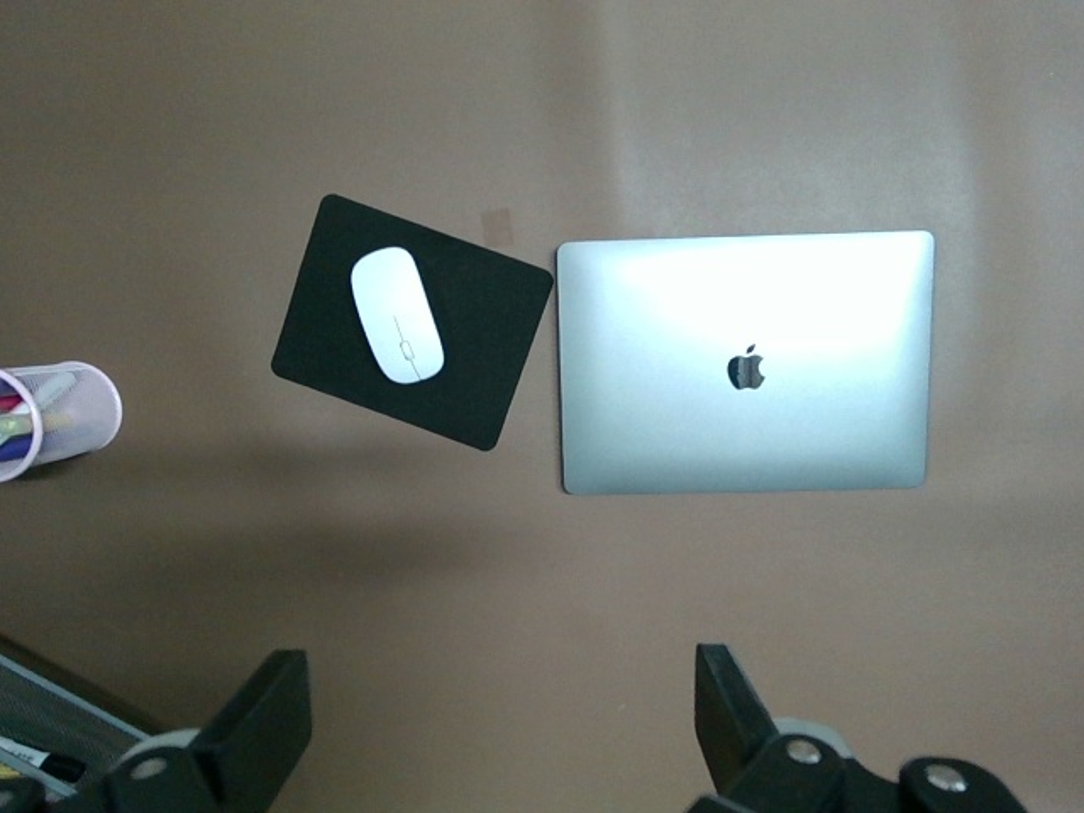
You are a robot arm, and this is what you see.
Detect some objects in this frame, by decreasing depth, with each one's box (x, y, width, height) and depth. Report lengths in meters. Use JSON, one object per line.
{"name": "marker pen", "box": [0, 737, 86, 47], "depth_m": 0.572}
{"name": "black mouse pad", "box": [271, 195, 283, 256], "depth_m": 0.549}
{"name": "silver laptop", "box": [557, 232, 378, 263], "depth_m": 0.538}
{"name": "white computer mouse", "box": [351, 247, 93, 137], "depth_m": 0.532}
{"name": "white mesh pen holder", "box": [0, 361, 122, 122], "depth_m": 0.506}
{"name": "marker pen", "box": [0, 435, 32, 27], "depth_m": 0.479}

